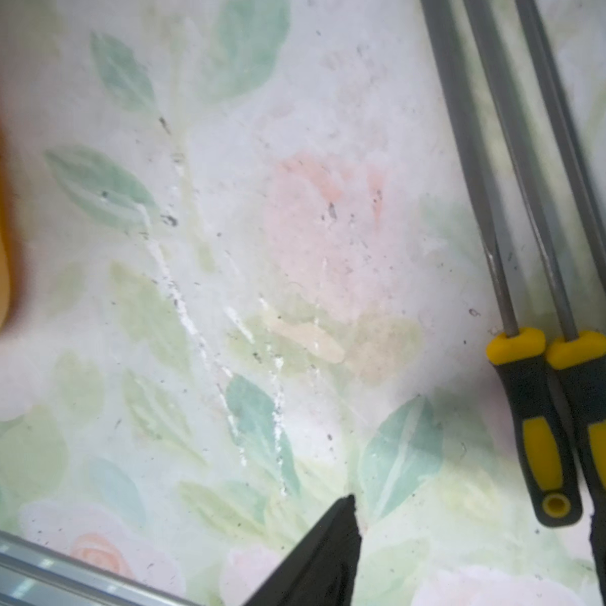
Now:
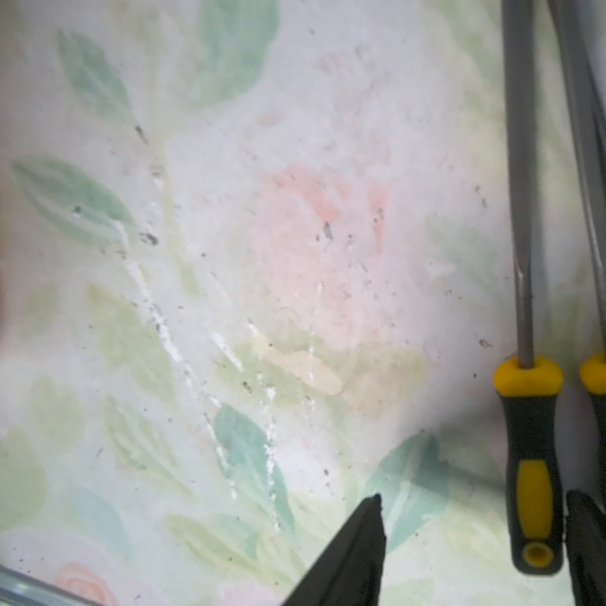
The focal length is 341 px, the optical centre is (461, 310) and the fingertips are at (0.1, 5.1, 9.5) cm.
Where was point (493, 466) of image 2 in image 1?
[483, 427]
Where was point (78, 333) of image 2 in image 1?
[101, 310]
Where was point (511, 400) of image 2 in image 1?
[502, 366]
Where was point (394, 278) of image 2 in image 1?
[392, 253]
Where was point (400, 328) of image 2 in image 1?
[397, 299]
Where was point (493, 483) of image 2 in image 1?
[483, 444]
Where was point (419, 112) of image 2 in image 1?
[412, 103]
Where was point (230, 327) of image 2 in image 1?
[242, 301]
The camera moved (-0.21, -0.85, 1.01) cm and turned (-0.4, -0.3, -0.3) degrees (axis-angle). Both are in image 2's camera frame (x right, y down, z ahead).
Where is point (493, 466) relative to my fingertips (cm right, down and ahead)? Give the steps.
In image 1: (483, 427)
Lens distortion: small
With the camera's turn undone = (483, 427) rotated by (0.4, 0.3, 0.3) degrees = (484, 425)
Disparity in y = 425 − 466 = -41 px
Pixels from centre = 425 − 310 = 115 px
Depth = (focal length × move down − pixels from centre × move ahead) ÷ disparity = (341 × (-0.85) − 115 × 1.01) ÷ (-41) = (-289.85 − 116.15) ÷ (-41) = -406 ÷ (-41) = 9.9 cm
Right of the camera ≈ 0.9 cm
Down from the camera ≈ 4.2 cm
From the fingertips = (right, down, depth) − fingertips = (0.9, 4.2, 9.9) − (0.1, 5.1, 9.5) = (0.8, -0.9, 0.4) cm
Between the fingers? maybe
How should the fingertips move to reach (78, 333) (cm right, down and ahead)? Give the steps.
In image 1: (101, 310)
Lens distortion: small
With the camera's turn undone = (101, 310) rotated by (0.4, 0.3, 0.3) degrees = (105, 306)
Disparity in x = 105 − 78 = 27 px
Pixels from centre = 105 − 461 = -356 px
Depth = (focal length × move right − pixels from centre × move ahead) ÷ disparity = (341 × (-0.21) − (-356) × 1.01) ÷ 27 = (-71.61 − (-359.56)) ÷ 27 = 287.95 ÷ 27 = 10.7 cm
Right of the camera = (x − centre x) × depth ÷ focal length = (78 − 461) × 10.7 ÷ 341 = -12.0 cm
Down from the camera = (y − centre y) × depth ÷ focal length = (333 − 310) × 10.7 ÷ 341 = 0.7 cm
From the fingertips = (right, down, depth) − fingertips = (-12.0, 0.7, 10.7) − (0.1, 5.1, 9.5) = (-12.1, -4.4, 1.2) cm
Between the fingers? no
